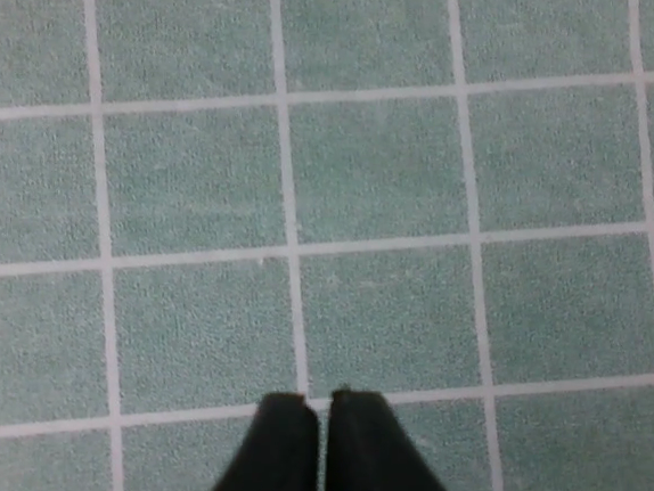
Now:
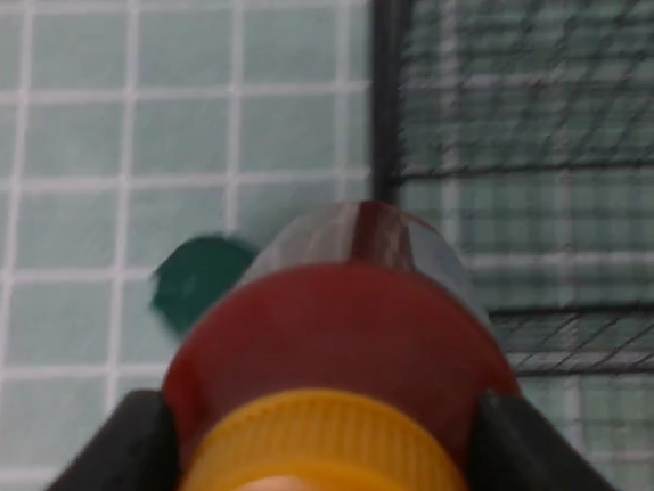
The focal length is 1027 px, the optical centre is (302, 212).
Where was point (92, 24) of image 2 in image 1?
out of view
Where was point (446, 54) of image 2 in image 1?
out of view
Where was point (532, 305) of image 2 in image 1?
out of view
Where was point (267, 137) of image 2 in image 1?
out of view
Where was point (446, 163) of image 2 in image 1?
out of view
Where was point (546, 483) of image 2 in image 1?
on the gripper
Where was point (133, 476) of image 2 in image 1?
on the gripper
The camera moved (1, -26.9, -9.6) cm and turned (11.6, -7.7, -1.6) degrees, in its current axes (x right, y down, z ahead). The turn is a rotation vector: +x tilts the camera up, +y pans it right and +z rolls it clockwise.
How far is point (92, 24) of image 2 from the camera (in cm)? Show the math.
Same point in image 1: out of view, so can't triangulate
Estimated depth ≈ 47.6 cm
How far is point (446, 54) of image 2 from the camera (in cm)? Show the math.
Same point in image 1: out of view, so can't triangulate
Estimated depth ≈ 46.4 cm
